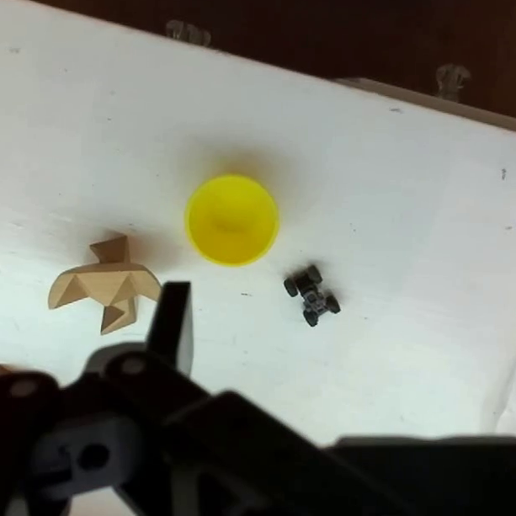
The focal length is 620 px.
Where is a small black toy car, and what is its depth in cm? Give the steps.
Position in the image: (302, 282)
Endpoints: (297, 272), (323, 313)
Span in pixels = √((323 − 297)² + (313 − 272)²) = 49 px
True span ≈ 3.4 cm
Distance = focal length × true span / span in pixels = 620 × 3.4 / 49 = 43.0 cm
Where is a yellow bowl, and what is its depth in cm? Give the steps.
Position in the image: (231, 215)
Endpoints: (185, 220), (278, 220)
Span in pixels = 278 − 185 = 93 px
True span ≈ 5.9 cm
Distance = focal length × true span / span in pixels = 620 × 5.9 / 93 = 39.3 cm
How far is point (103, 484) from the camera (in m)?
0.116
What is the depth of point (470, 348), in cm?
44.4
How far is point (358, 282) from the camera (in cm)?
43.3
